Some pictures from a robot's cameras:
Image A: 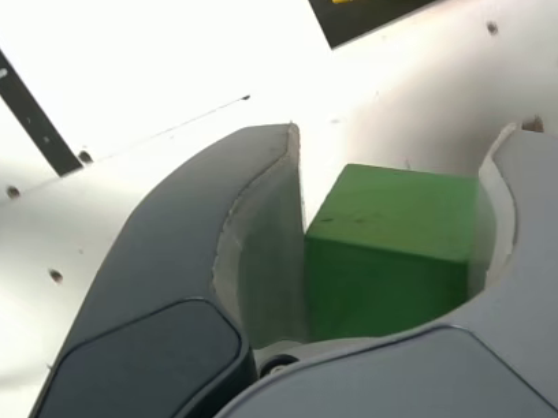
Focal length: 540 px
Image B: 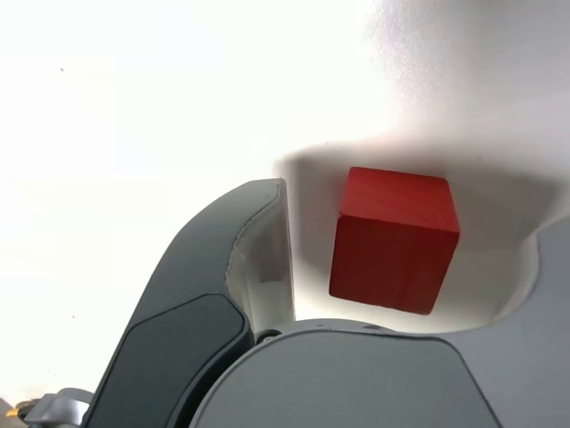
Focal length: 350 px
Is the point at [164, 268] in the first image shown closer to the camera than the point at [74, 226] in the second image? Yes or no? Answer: Yes
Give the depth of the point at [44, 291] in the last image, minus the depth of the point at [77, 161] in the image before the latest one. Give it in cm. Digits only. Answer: -5.2
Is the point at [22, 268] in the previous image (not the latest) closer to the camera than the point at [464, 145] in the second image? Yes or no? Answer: No
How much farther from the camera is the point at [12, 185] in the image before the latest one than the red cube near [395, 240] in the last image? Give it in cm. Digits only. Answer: 23.3
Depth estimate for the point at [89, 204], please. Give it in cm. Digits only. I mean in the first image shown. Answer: 34.1
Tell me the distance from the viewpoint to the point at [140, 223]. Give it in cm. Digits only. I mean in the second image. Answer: 20.3
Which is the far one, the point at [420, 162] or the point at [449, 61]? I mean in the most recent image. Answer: point at [420, 162]
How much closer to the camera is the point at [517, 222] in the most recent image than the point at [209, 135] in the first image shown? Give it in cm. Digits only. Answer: 15.4
